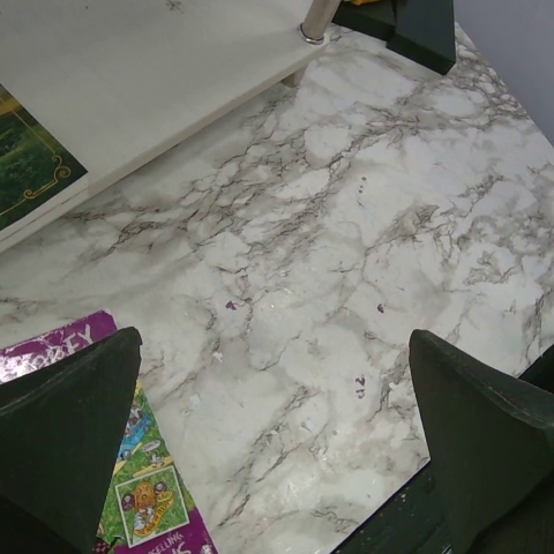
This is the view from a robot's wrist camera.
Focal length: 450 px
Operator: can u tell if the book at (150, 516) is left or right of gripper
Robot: left
